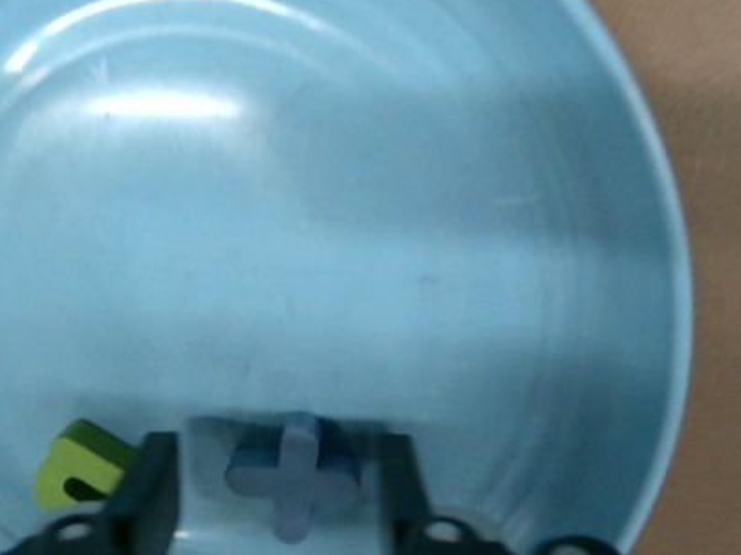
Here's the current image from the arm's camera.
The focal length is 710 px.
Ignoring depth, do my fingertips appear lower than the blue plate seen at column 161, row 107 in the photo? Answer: yep
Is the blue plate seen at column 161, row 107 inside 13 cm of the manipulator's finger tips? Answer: yep
